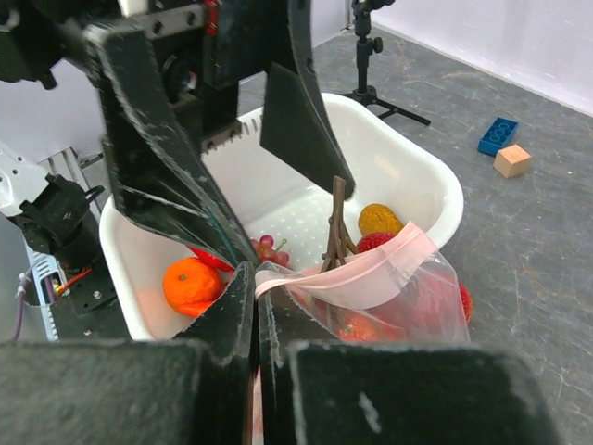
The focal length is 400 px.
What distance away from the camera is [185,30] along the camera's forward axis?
18.6 centimetres

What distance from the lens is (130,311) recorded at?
35.6 cm

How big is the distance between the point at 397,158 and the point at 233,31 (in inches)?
12.13

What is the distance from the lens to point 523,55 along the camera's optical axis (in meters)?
0.71

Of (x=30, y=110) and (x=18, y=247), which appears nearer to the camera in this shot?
(x=18, y=247)

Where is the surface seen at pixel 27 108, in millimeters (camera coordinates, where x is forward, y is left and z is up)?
(686, 491, 209)

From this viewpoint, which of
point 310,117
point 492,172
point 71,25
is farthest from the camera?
point 492,172

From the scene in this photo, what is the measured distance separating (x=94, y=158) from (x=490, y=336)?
2.366ft

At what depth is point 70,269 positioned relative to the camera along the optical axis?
550mm

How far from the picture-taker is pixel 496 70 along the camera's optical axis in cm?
74.6

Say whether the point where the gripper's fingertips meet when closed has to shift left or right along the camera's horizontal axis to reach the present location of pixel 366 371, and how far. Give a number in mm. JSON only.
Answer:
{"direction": "right", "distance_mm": 21}

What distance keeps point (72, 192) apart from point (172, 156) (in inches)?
16.26

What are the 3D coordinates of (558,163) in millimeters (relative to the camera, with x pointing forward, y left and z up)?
(595, -367, 83)

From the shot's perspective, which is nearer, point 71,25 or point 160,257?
point 71,25

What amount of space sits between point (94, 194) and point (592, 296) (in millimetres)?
695

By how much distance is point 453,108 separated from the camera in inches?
27.44

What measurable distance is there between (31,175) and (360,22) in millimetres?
469

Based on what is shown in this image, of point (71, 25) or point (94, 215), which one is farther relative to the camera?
point (94, 215)

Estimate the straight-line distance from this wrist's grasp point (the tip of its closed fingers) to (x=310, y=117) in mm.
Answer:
118

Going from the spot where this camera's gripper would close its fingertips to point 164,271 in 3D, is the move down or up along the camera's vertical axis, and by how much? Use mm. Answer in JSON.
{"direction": "down", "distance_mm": 44}

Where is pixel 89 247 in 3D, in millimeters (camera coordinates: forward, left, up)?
(547, 296, -35)

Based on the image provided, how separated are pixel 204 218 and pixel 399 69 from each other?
2.342ft

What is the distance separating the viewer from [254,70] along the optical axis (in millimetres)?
229

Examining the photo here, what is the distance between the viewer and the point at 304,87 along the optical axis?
22.8cm

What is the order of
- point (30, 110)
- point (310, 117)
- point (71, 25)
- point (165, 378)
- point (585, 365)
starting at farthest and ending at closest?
point (30, 110) > point (585, 365) > point (310, 117) > point (71, 25) > point (165, 378)

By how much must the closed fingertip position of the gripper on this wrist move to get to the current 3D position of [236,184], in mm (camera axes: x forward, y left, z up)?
(405, 69, 71)

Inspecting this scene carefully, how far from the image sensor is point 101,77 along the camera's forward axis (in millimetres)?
151
